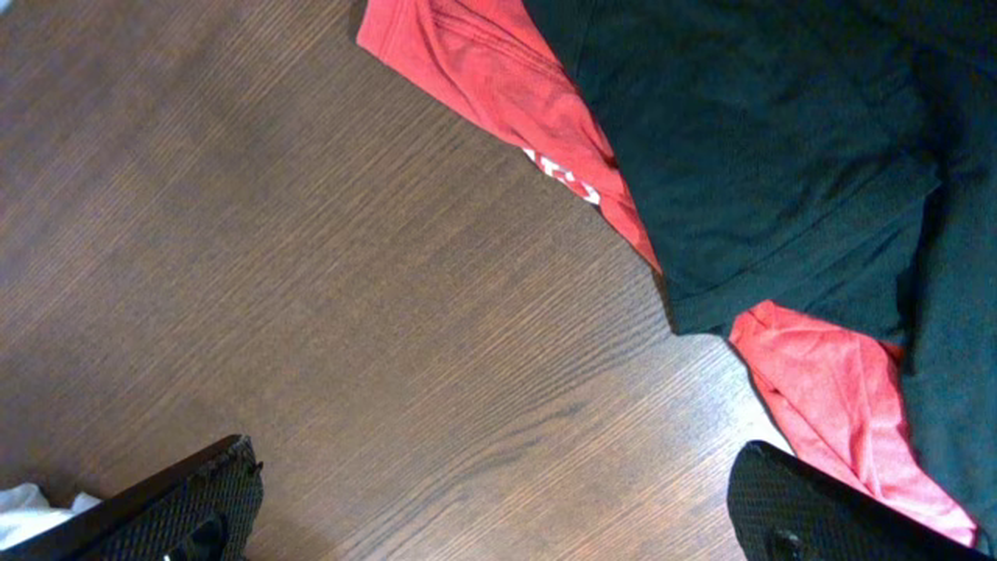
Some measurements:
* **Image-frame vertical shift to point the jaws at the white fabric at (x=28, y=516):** Down.
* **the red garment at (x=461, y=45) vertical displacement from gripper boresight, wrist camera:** Up: 3 inches.
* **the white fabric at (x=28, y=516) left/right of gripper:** Left.
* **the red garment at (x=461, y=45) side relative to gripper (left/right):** Left.
